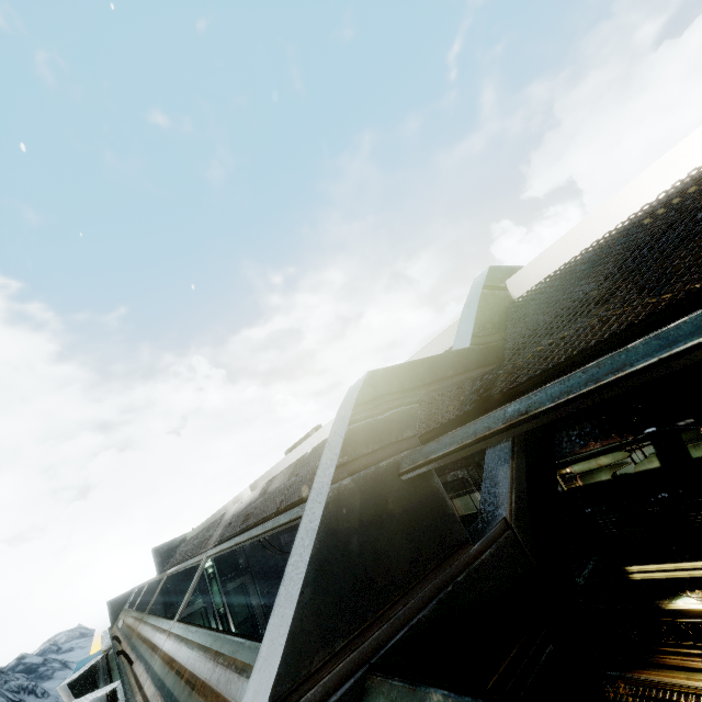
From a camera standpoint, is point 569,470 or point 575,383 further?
point 569,470

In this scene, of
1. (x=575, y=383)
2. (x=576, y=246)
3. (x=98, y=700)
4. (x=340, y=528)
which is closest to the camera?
(x=575, y=383)

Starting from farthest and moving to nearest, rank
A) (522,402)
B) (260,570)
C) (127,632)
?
(260,570), (127,632), (522,402)

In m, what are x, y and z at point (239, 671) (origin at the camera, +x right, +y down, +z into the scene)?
(-0.55, 1.57, 1.72)

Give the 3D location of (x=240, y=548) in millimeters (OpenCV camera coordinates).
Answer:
(-5270, 9466, 16781)

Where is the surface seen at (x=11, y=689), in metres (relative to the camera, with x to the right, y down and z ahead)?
(-13.86, 13.81, 14.33)

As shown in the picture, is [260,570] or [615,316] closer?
[615,316]

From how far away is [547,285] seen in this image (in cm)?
243

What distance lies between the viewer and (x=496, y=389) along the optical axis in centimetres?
219

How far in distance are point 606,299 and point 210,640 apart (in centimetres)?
323

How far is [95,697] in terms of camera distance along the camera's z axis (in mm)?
4223

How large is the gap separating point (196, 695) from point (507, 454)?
7.42 feet

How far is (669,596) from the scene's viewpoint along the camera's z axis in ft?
18.0

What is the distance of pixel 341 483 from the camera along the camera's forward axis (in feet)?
4.16

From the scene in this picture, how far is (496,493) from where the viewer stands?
1.74 m

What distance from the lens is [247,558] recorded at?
16.7 meters

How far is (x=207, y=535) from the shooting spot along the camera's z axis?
29.6ft

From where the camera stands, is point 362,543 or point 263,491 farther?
point 263,491

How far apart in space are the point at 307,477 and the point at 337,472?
347cm

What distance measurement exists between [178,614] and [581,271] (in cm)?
484

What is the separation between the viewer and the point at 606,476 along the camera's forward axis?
720 cm

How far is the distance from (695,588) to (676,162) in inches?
263

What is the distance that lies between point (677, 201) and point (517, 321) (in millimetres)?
1033
